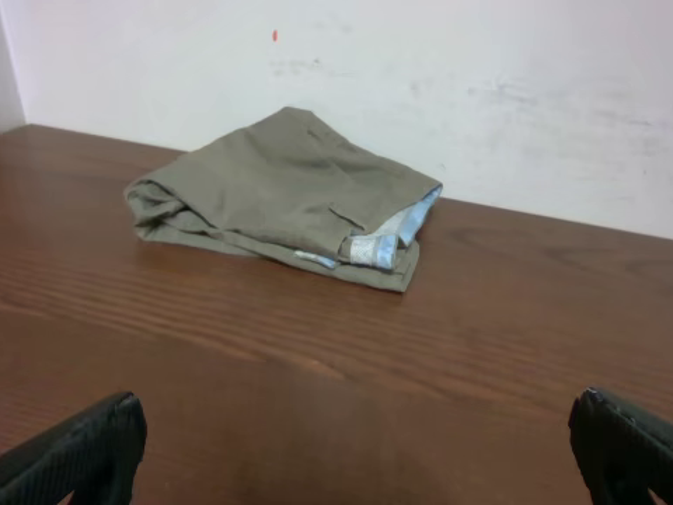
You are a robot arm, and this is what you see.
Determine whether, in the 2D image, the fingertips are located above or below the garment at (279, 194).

Below

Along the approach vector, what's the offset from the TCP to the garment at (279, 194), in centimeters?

About 39 cm

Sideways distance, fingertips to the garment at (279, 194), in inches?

3 in left

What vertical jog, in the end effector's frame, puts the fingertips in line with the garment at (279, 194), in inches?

3 in down

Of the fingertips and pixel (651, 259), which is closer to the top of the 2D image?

Pixel (651, 259)

